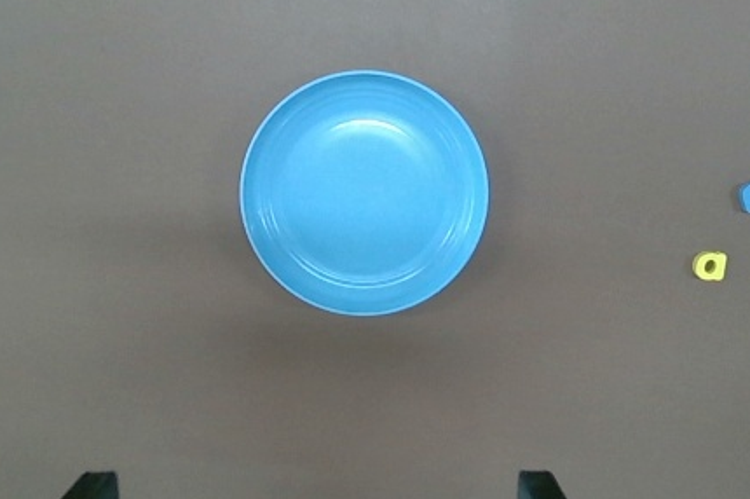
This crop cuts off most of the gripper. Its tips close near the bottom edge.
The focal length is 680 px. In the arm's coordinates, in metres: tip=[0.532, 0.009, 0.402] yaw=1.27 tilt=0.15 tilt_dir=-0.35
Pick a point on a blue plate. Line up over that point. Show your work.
Blue plate: at (363, 171)
Going straight down, the gripper lands at: (353, 193)
Offset right in the image ≈ 0.008 m
Offset up in the image ≈ 0.018 m
Image right, in the arm's axes = (cos(yaw), sin(yaw)) = (cos(1.27), sin(1.27)) = (0.296, 0.955)
Image up, in the arm's axes = (-sin(yaw), cos(yaw)) = (-0.955, 0.296)
Move = offset right × image right + offset up × image up = 0.008 × (0.296, 0.955) + 0.018 × (-0.955, 0.296) = (-0.015, 0.013) m
Goal = tip + move = (0.532, 0.009) + (-0.015, 0.013) = (0.517, 0.022) m
Distance to move = √((-0.015)² + 0.013²) = 0.01985 m
Lined up to begin with (within 0.02 m)? 0.01985 < 0.02, so yes
